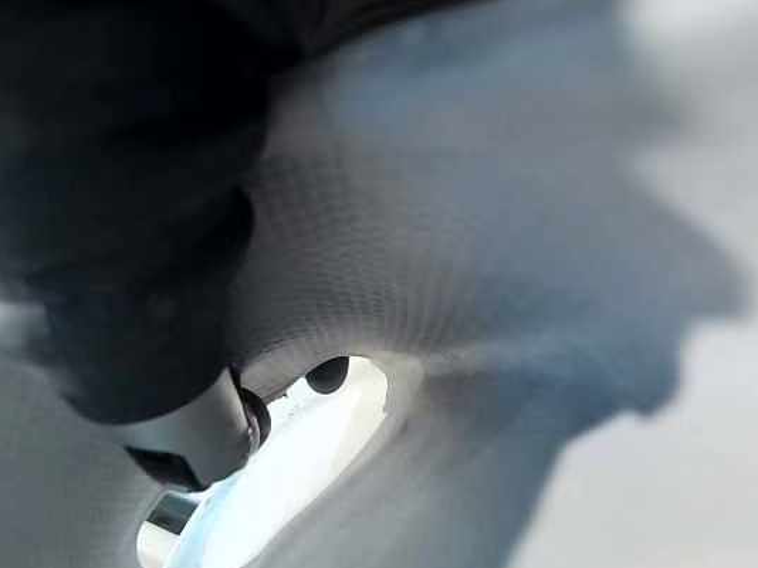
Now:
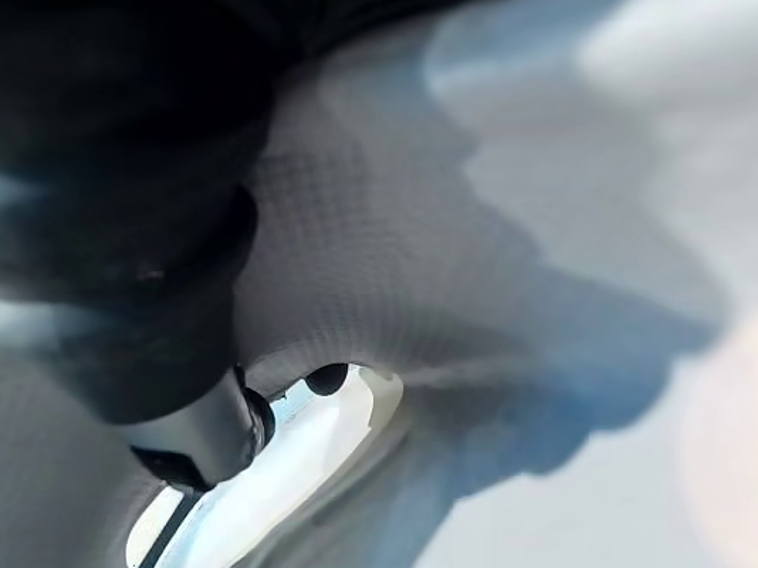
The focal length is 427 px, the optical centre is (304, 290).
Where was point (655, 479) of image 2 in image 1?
out of view
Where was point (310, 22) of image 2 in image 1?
on the gripper
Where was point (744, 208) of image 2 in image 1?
out of view
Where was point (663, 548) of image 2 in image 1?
out of view
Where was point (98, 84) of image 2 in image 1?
on the gripper
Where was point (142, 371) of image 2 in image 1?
on the gripper
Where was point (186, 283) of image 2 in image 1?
on the gripper
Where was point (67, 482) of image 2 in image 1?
on the gripper
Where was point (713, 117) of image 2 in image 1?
out of view
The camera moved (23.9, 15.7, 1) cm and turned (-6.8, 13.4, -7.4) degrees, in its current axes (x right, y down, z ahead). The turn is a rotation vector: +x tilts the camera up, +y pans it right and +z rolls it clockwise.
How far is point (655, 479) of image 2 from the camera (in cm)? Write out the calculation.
Match in image 1: out of view, so can't triangulate
Depth by eye ≈ 9.5 cm
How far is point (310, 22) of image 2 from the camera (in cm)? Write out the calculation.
Match in image 1: it moves with the camera, so can't triangulate
Depth by eye ≈ 5.5 cm
